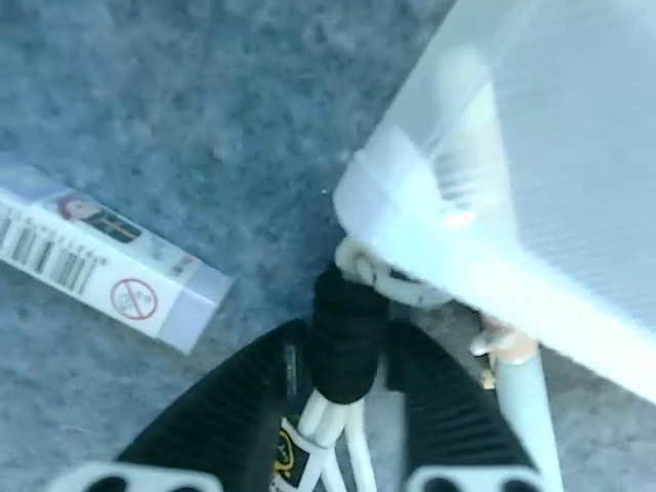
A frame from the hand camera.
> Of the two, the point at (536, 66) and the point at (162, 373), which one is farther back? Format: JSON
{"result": "point at (162, 373)"}
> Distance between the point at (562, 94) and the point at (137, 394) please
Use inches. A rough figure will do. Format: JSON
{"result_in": 5}
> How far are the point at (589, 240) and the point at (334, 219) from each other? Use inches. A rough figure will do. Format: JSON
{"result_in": 2}
